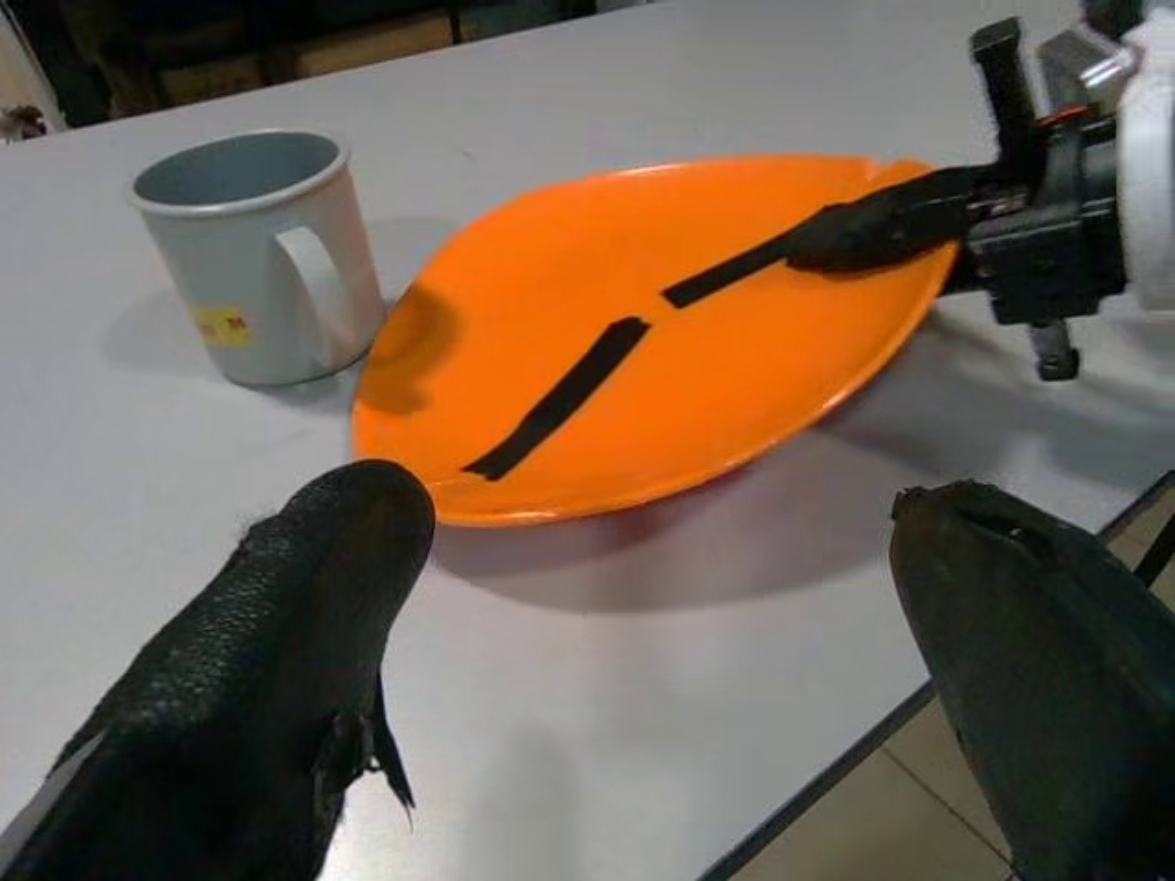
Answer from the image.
The real-world distance between the mug seen at (250, 215) and the orange plate seen at (727, 375) is approximately 17.5 cm.
The true width of the mug is 7.2 cm.
The z-distance from the camera to the orange plate is 26.4 cm.
From where the picture was taken, the mug is about 25.8 cm away.
In real life, the mug is about 10.7 cm long.
